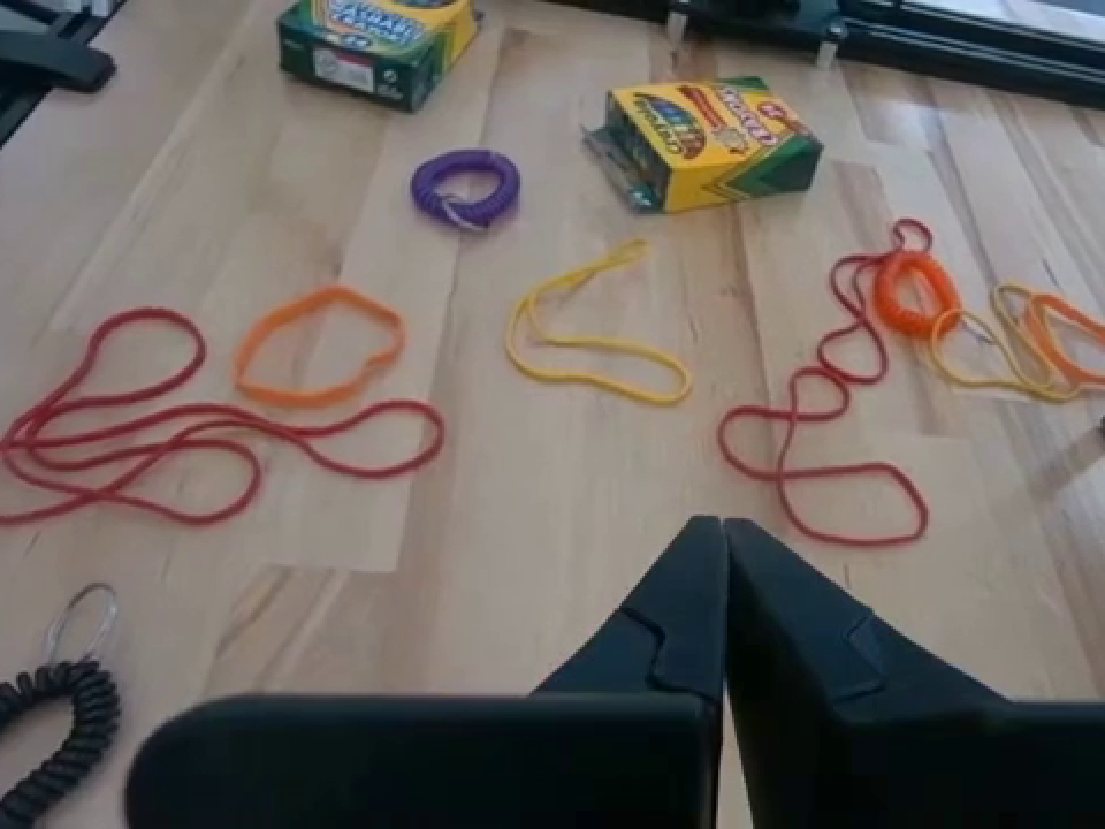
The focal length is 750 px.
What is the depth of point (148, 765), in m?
0.03
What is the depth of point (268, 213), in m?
0.33
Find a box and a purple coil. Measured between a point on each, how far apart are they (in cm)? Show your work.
Box: at (374, 47), depth ≈ 37.7 cm
Purple coil: at (466, 215), depth ≈ 34.8 cm
Offset across the image ≈ 10.9 cm
Depth offset = 37.7 − 34.8 = 2.9 cm
Distance = √(offset across the image² + depth offset²) = √(10.9² + 2.9²) = 11.3 cm
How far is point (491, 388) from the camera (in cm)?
29.6
